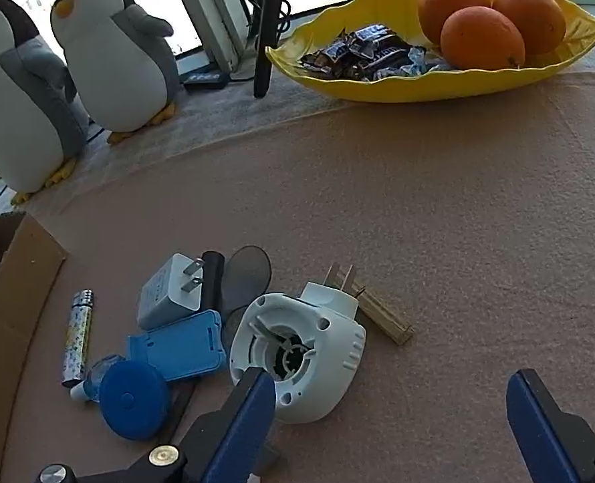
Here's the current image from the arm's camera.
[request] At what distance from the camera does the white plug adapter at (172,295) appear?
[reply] I'd estimate 24 centimeters.
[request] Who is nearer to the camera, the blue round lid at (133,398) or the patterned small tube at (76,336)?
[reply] That's the blue round lid.
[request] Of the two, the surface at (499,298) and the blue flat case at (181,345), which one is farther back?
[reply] I think the blue flat case at (181,345).
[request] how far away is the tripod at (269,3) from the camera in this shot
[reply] About 36 centimeters.
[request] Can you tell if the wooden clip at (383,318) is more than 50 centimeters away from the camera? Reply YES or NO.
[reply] NO
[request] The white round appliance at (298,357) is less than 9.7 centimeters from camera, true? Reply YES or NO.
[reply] NO
